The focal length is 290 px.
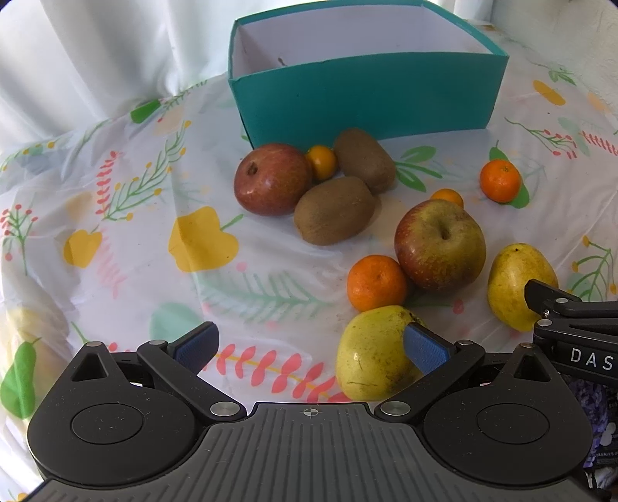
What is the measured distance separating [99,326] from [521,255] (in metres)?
0.387

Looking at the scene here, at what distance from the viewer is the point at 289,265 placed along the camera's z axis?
9.57 inches

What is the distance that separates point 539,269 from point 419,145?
0.610 ft

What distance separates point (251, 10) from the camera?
0.326m

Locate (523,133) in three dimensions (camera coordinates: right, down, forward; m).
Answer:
(0.284, -0.162, 0.277)

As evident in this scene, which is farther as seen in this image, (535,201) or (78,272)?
(78,272)

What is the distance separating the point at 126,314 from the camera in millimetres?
242

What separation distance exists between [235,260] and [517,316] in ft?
0.776

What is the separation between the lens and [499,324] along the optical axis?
195mm

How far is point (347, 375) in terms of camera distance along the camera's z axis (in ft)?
0.530

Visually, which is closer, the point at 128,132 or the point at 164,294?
the point at 164,294

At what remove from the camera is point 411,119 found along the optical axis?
0.265 meters

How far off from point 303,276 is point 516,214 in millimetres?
221

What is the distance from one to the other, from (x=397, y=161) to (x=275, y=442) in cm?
28.1

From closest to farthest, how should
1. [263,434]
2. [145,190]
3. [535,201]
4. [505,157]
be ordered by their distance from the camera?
[263,434] < [535,201] < [505,157] < [145,190]

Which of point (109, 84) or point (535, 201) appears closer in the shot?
point (535, 201)

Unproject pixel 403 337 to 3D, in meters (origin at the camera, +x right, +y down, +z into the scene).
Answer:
(0.049, 0.043, 0.141)

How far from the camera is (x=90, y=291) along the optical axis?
0.258 meters

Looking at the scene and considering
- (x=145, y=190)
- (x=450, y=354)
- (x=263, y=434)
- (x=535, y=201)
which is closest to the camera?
(x=263, y=434)

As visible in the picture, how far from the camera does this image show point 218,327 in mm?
226

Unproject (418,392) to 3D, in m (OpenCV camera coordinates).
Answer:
(0.028, 0.035, 0.064)

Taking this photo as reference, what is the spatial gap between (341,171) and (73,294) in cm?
33.9

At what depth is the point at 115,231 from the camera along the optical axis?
29.0cm
